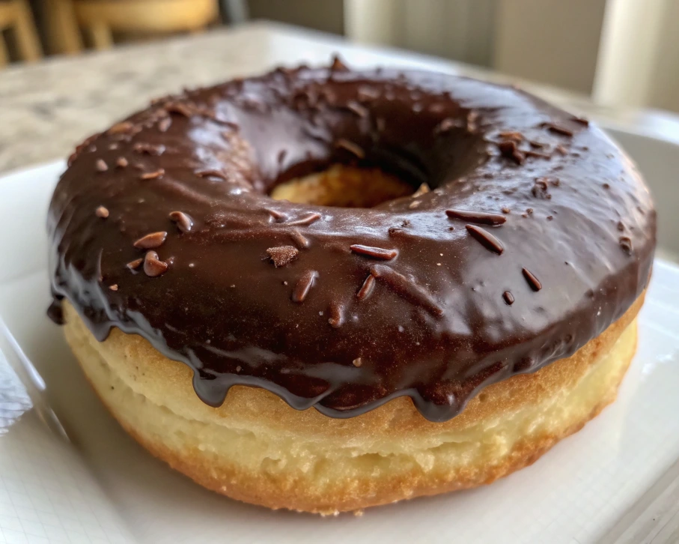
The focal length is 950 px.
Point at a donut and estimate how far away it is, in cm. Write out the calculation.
Pixel: (349, 279)
Opposite edges: (52, 284), (645, 279)
Size in pixels = √((645 - 52)² + (284 - 279)²) = 593 px
Physical size ≈ 8.9 cm
Depth = focal length · physical size / size in pixels = 950 · 8.9 / 593 = 14.3 cm
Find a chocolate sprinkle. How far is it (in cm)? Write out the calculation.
Pixel: (406, 288)
Opposite edges: (372, 266), (442, 312)
Size in pixels = √((442 - 372)² + (312 - 266)²) = 84 px
Physical size ≈ 1.2 cm
Depth = focal length · physical size / size in pixels = 950 · 1.2 / 84 = 13.6 cm
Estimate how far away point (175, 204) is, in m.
0.149
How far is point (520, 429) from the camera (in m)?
0.145
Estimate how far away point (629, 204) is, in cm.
15.4
